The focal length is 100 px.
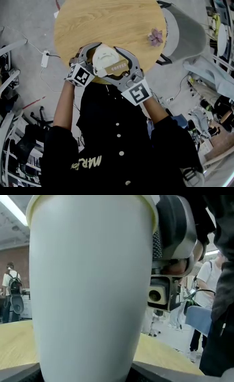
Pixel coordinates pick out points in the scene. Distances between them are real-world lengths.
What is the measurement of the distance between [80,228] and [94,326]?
46 mm

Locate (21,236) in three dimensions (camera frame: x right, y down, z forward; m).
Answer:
(-3.028, -2.036, 2.501)

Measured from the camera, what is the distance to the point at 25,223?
69.28 inches

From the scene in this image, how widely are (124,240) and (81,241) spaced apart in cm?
2.0

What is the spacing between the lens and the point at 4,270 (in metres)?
2.400

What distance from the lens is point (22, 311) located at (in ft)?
5.995

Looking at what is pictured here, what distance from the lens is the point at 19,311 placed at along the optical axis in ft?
5.746

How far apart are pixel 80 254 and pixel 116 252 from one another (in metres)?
0.016

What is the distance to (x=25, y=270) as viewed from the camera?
2.708 metres

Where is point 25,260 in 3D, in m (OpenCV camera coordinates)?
(-3.071, -1.164, 2.722)

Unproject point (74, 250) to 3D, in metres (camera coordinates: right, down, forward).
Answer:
(-0.018, -0.018, 0.043)

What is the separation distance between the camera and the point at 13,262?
100.28 inches

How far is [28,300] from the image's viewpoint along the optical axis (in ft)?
7.540

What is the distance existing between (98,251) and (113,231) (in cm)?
1.2

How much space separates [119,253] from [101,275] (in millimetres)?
14

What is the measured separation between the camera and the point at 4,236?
7.310 feet

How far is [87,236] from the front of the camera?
44mm
